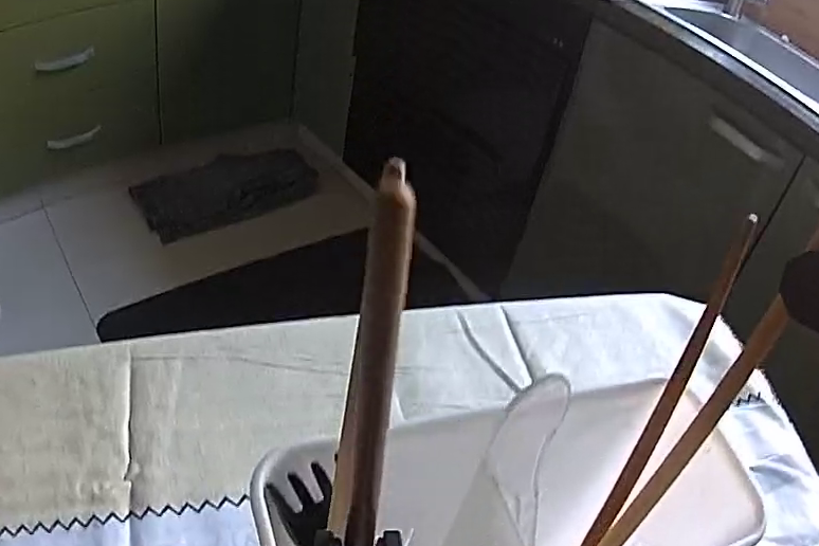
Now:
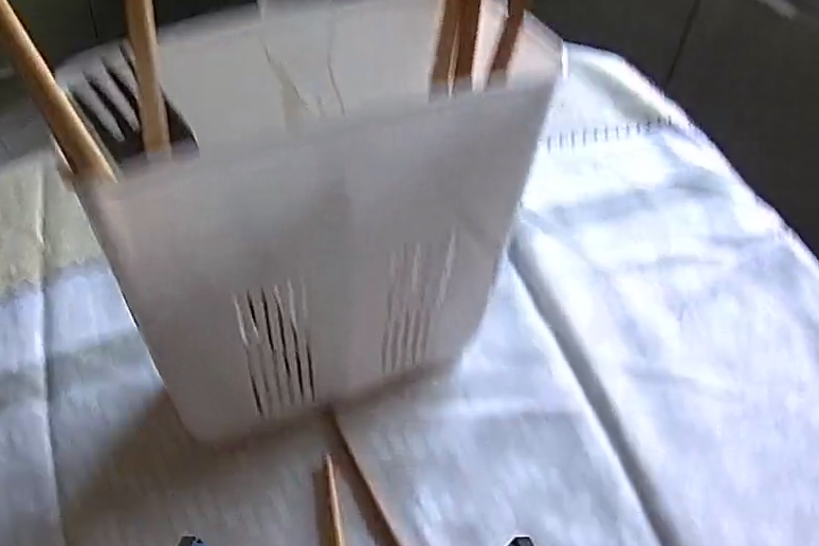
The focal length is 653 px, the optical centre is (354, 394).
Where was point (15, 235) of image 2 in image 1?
[98, 440]
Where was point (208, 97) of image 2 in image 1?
[412, 490]
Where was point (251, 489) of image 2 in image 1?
out of view
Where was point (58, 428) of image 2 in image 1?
out of view
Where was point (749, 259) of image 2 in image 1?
out of view
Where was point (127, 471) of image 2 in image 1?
out of view
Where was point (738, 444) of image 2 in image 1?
out of view
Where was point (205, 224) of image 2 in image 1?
out of view
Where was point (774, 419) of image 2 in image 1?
out of view
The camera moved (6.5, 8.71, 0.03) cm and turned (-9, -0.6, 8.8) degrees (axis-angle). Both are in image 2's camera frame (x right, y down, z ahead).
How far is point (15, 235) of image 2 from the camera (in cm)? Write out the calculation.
Match in image 1: (98, 440)
Lens distortion: too large to triangulate
Depth by eye: about 33.7 cm
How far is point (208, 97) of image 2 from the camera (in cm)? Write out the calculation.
Match in image 1: (412, 490)
Lens distortion: too large to triangulate
Depth by eye: about 18.3 cm
